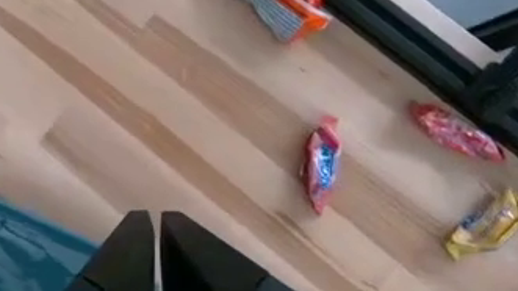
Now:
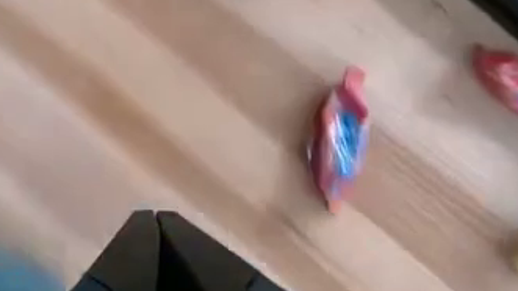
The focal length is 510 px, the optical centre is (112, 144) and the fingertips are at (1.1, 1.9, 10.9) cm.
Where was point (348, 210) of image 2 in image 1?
[329, 212]
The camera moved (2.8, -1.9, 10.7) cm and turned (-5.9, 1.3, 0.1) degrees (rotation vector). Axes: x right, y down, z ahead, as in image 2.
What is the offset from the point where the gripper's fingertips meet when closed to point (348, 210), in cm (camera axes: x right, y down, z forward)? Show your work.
Match in image 1: (329, 212)
Lens distortion: small
Without the rotation = (329, 212) rotated by (5.9, -1.3, -0.1) degrees = (314, 158)
Shift in y = 158 − 210 = -52 px
Pixels from centre = 158 − 144 = 14 px
Depth = (focal length × move down − pixels from centre × move ahead) ÷ shift = (510 × (-1.9) − 14 × 10.7) ÷ (-52) = (-969 − 149.8) ÷ (-52) = -1118.8 ÷ (-52) = 21.5 cm
Right of the camera = (x − centre x) × depth ÷ focal length = (348 − 112) × 21.5 ÷ 510 = 9.9 cm
Down from the camera = (y − centre y) × depth ÷ focal length = (210 − 144) × 21.5 ÷ 510 = 2.8 cm
Offset = (right, down, depth) − fingertips = (9.9, 2.8, 21.5) − (1.1, 1.9, 10.9) = (8.8, 0.9, 10.6) cm
Is that point where the fingertips would close? no
